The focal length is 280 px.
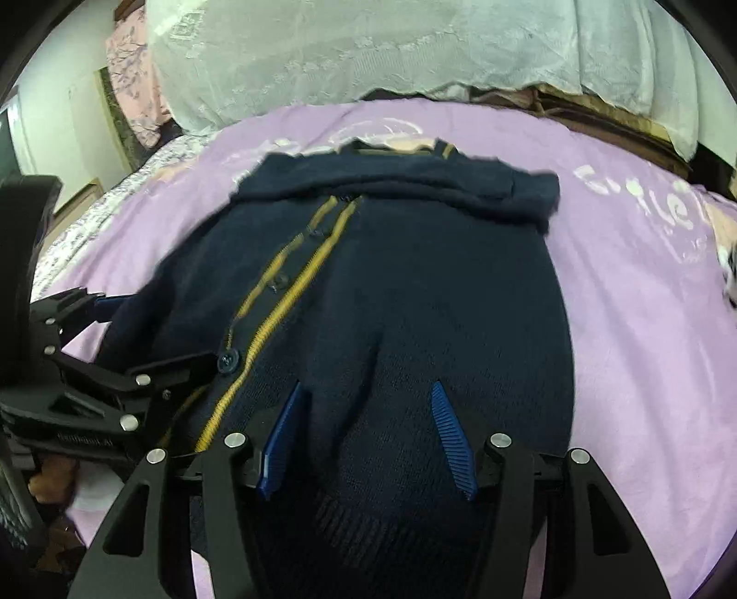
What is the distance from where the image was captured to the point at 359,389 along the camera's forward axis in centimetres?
11.8

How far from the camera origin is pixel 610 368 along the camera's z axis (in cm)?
11.0

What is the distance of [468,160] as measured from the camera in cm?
28.4

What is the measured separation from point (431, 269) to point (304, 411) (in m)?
0.11

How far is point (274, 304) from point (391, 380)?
0.07 metres

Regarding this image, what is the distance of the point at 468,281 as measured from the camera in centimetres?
15.6

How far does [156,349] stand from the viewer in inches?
5.80

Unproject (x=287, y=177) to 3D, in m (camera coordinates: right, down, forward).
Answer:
(-0.098, -0.159, 0.293)

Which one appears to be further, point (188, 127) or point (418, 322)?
point (188, 127)

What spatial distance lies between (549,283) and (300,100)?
2.925 feet

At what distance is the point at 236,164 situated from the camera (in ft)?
1.24

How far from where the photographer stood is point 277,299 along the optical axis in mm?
148

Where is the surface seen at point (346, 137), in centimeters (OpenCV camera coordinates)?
(-4.5, -31.4, 43.2)

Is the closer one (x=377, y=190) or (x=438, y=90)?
(x=377, y=190)

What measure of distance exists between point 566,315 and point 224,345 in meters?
0.19

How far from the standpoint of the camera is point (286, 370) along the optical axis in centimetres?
12.1

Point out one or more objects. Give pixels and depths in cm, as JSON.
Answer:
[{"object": "cardigan", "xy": [415, 286], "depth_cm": 15.7}]

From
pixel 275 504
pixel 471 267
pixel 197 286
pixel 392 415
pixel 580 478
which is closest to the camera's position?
pixel 580 478
